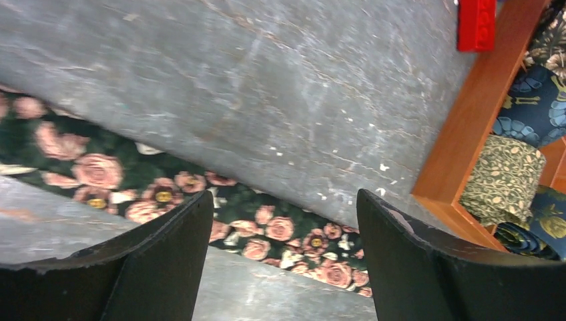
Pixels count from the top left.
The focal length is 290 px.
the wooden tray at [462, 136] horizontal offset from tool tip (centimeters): right by 18.6
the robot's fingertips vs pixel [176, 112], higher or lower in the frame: lower
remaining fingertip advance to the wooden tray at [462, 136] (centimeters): 12.8
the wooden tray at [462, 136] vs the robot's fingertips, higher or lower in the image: higher
